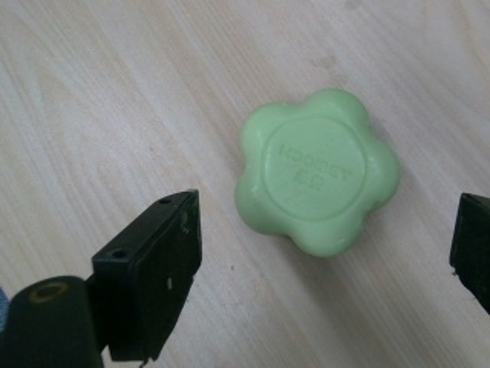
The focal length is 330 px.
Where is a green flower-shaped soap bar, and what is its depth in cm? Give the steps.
Pixel: (319, 178)
Edge pixels: (260, 230), (362, 106)
Span in pixels = √((362 − 260)² + (230 − 106)²) = 161 px
Real span ≈ 6.0 cm
Depth = focal length × real span / span in pixels = 330 × 6.0 / 161 = 12.3 cm
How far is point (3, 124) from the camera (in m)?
0.162
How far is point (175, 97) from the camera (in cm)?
16.0
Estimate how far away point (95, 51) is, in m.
0.163
